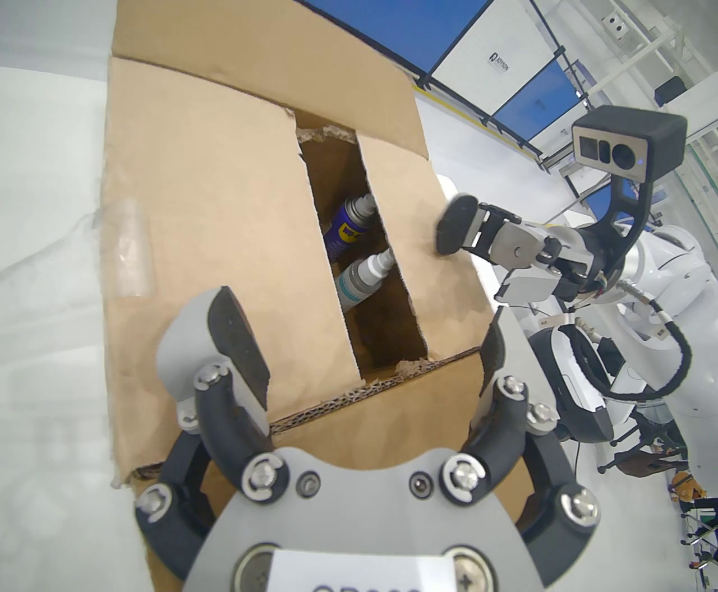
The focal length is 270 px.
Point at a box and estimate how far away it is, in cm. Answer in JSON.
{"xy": [248, 118], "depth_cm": 19.1}
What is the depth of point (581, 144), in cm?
19.2
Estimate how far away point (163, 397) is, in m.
0.11
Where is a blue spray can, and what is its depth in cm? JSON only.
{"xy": [352, 221], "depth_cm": 29.3}
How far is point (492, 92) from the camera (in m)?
3.07
